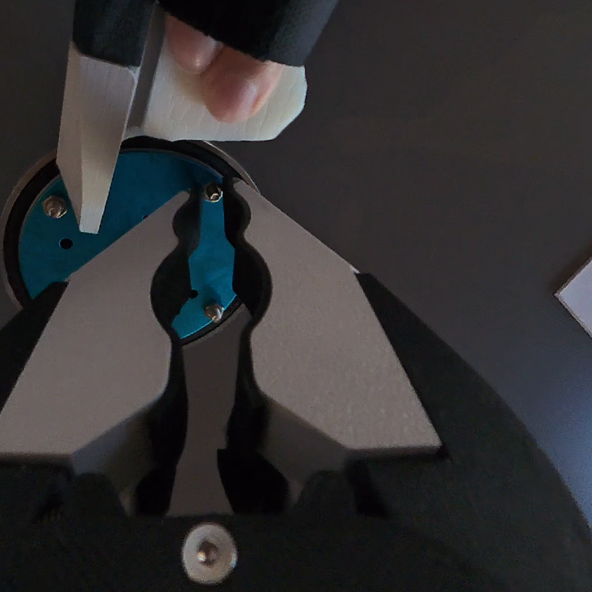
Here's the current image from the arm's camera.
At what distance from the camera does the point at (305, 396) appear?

7.6 cm.

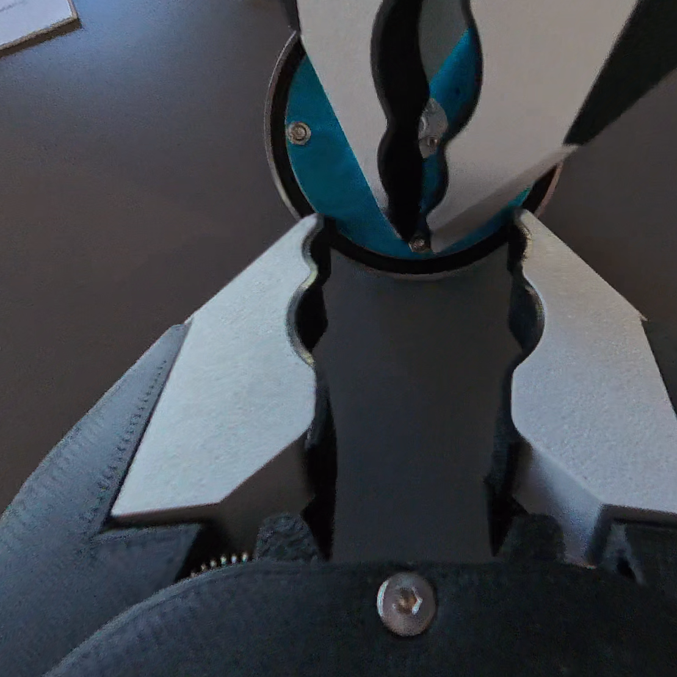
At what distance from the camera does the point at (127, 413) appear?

8.5 cm.

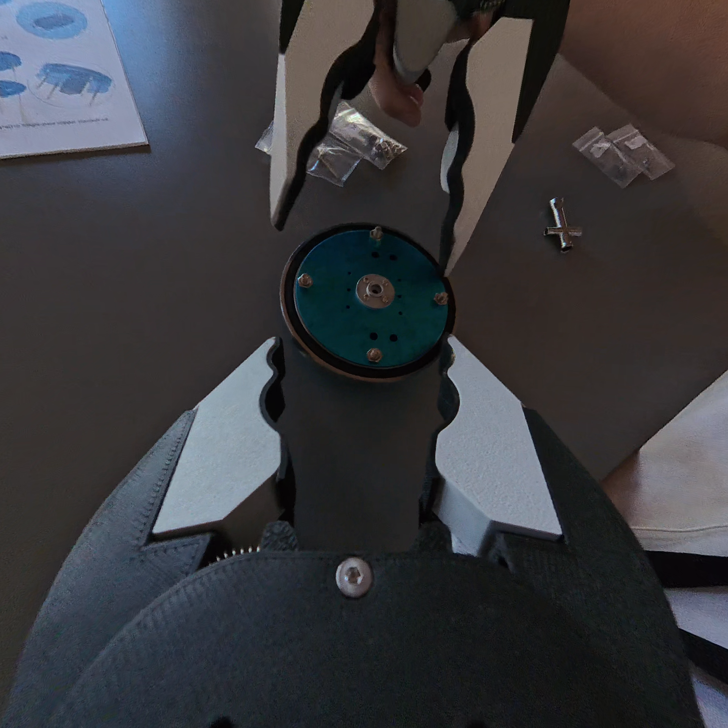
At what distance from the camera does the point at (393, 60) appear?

15.9 cm.

